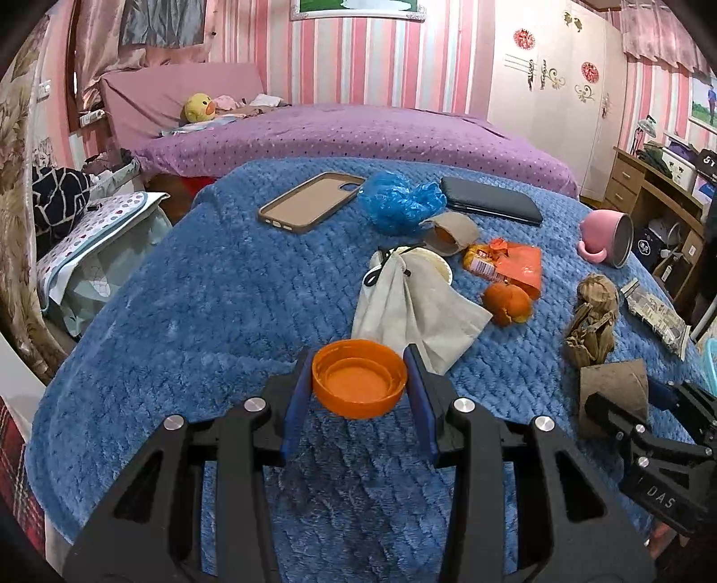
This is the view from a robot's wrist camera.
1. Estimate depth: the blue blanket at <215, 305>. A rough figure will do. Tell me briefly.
20 centimeters from the camera.
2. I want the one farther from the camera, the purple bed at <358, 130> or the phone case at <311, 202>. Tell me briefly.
The purple bed is further.
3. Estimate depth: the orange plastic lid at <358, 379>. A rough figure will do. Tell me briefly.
The orange plastic lid at <358, 379> sits about 11 centimeters away.
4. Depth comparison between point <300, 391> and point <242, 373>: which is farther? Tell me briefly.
Point <242, 373> is the farther one.
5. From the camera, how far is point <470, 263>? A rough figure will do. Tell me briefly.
Somewhere near 25 centimeters.
